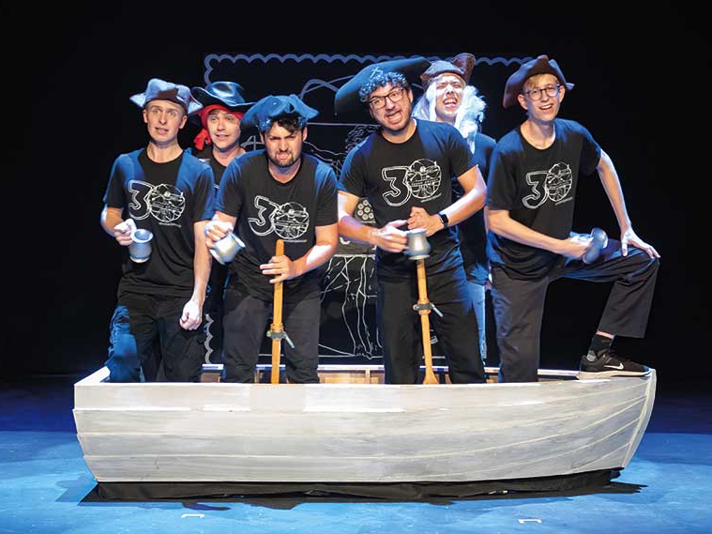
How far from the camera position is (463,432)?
3474 millimetres

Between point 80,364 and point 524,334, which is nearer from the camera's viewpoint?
point 524,334

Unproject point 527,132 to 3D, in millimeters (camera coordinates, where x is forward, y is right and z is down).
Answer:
(3962, 757, -591)

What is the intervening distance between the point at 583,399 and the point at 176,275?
1.85 m

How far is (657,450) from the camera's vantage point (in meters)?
4.52

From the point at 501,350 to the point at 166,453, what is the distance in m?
1.49

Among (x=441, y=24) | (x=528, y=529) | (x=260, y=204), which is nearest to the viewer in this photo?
(x=528, y=529)

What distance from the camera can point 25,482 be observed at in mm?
3865

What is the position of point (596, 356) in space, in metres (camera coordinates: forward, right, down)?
(3.93, 1.05, 0.39)

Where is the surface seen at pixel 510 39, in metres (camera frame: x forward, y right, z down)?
(6.14, 1.06, -1.55)

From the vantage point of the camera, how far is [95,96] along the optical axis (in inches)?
243

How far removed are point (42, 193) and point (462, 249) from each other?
10.6ft

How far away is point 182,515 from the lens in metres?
3.39

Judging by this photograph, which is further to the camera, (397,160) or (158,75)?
(158,75)

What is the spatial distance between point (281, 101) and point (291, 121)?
10cm

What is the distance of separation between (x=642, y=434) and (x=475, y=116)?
6.05ft

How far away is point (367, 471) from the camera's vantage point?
352cm

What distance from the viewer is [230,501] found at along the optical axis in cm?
358

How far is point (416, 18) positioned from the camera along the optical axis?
240 inches

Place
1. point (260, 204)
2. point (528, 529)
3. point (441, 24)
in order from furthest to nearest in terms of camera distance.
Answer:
point (441, 24), point (260, 204), point (528, 529)

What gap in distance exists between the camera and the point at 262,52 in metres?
6.07

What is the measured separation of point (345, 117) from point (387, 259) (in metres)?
2.39

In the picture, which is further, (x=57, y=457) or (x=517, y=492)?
(x=57, y=457)
